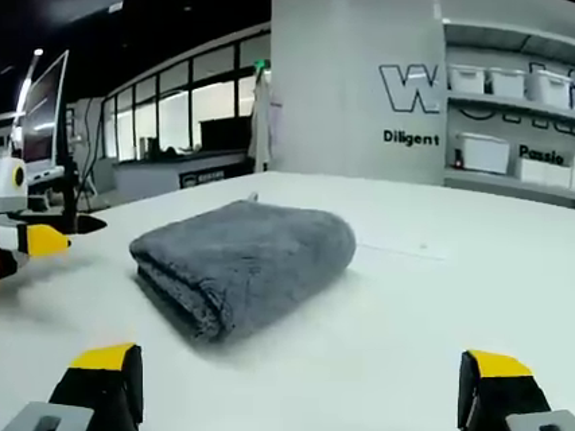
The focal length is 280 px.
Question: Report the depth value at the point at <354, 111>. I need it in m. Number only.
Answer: 2.52

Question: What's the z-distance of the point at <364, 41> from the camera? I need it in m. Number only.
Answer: 2.27

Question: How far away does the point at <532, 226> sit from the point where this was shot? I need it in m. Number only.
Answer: 0.44

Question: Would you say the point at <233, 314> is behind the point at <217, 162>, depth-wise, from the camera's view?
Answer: No

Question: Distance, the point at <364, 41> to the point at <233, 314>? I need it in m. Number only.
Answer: 2.82

